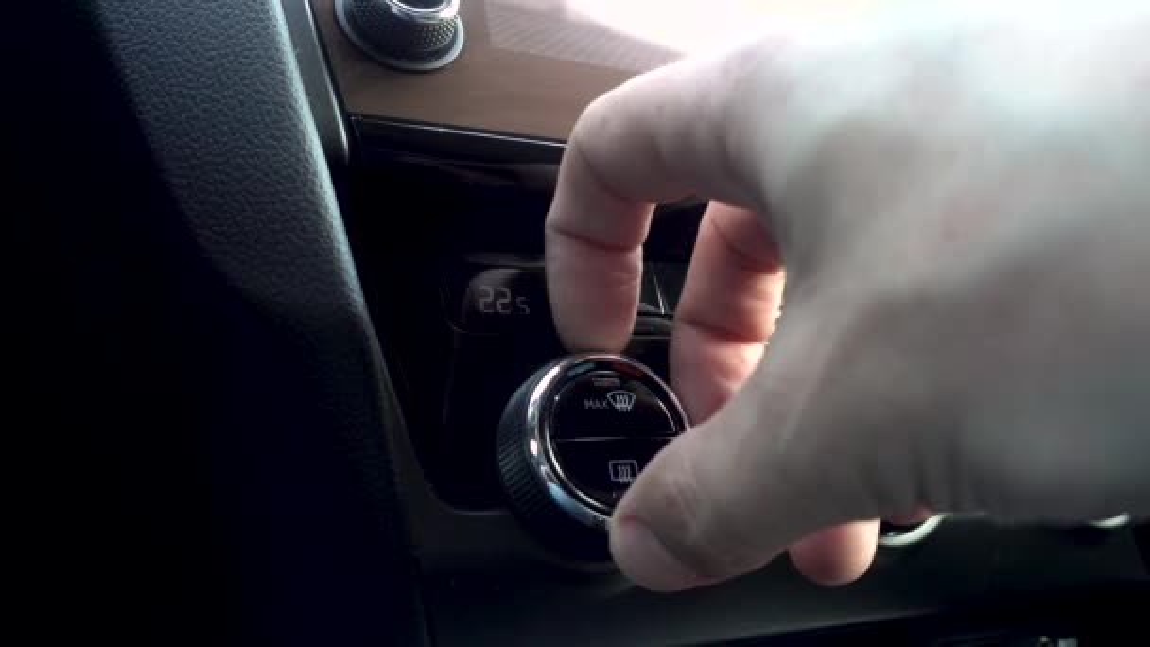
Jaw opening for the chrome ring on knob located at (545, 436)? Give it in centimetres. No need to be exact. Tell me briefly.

Close to 4 centimetres.

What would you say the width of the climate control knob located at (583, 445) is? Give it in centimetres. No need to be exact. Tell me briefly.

Looks like 5 centimetres.

